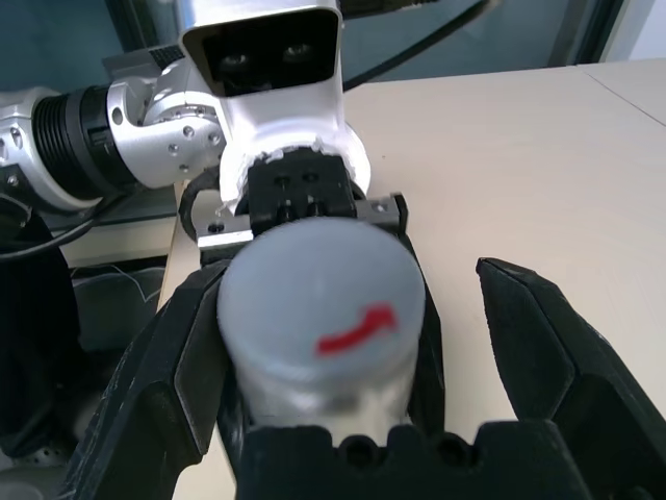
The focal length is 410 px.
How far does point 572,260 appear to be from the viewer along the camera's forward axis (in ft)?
1.121

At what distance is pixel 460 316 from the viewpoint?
0.306 meters

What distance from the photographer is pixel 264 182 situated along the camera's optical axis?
0.541ft

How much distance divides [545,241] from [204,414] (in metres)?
0.353

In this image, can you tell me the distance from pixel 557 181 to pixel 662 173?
0.111 m

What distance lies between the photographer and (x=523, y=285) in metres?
0.102

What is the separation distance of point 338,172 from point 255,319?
3.33 inches

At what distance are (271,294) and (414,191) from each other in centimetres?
34.4

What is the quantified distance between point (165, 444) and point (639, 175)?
20.11 inches

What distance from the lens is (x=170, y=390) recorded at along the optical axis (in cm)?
7.6

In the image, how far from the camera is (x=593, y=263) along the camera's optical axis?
0.339m

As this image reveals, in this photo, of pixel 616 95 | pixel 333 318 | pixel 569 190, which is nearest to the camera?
pixel 333 318

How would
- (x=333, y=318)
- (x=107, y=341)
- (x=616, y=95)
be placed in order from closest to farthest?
1. (x=333, y=318)
2. (x=616, y=95)
3. (x=107, y=341)

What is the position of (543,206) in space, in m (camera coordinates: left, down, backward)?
(-0.211, -0.042, -0.396)

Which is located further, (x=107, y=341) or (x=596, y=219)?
(x=107, y=341)

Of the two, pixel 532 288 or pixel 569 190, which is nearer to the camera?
pixel 532 288

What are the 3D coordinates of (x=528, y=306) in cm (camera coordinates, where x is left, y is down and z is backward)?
(-4.7, 1.3, -9.6)

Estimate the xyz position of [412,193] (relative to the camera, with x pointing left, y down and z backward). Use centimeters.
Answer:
(-8.8, -5.8, -42.2)

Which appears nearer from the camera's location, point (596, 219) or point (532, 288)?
point (532, 288)

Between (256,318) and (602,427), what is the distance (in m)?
0.073

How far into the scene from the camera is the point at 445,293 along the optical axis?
0.323 metres

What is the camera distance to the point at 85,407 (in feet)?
2.665

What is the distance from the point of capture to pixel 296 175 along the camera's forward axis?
166 mm
